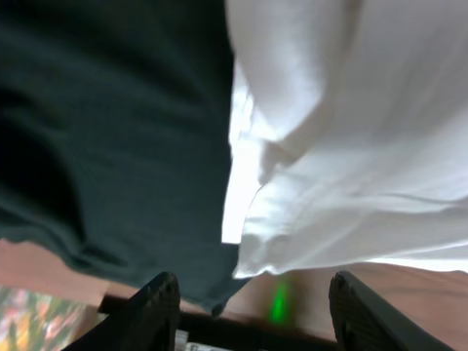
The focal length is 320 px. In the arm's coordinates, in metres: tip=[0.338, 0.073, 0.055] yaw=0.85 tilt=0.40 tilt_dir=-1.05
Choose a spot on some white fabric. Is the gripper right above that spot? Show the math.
White fabric: pixel (399, 115)
Going straight down, the gripper lands at: (274, 142)
Gap right in the image: about 0.048 m
Gap up in the image: about 0.018 m
Image right, in the arm's axes = (cos(yaw), sin(yaw)) = (cos(0.85), sin(0.85)) = (0.660, 0.751)
Image up, in the arm's axes = (-sin(yaw), cos(yaw)) = (-0.751, 0.660)
Move = gap right * image right + gap up * image up = 0.048 * (0.660, 0.751) + 0.018 * (-0.751, 0.660) = (0.018, 0.048) m
New position = tip + move = (0.338, 0.073) + (0.018, 0.048) = (0.356, 0.121) m
Distance to move = sqrt(0.018^2 + 0.048^2) = 0.051 m
Lined up (within 0.02 m)? 0.051 >= 0.02, so no
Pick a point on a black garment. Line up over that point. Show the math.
Black garment: pixel (87, 82)
Going straight down, the gripper lands at: (274, 142)
Gap right in the image: about -0.077 m
Gap up in the image: about 0.024 m
Image right, in the arm's axes = (cos(yaw), sin(yaw)) = (cos(0.85), sin(0.85)) = (0.660, 0.751)
Image up, in the arm's axes = (-sin(yaw), cos(yaw)) = (-0.751, 0.660)
Move = gap right * image right + gap up * image up = -0.077 * (0.660, 0.751) + 0.024 * (-0.751, 0.660) = (-0.069, -0.042) m
New position = tip + move = (0.338, 0.073) + (-0.069, -0.042) = (0.269, 0.031) m
Distance to move = sqrt((-0.069)^2 + (-0.042)^2) = 0.081 m
Lined up already (within 0.02 m)? 0.081 >= 0.02, so no
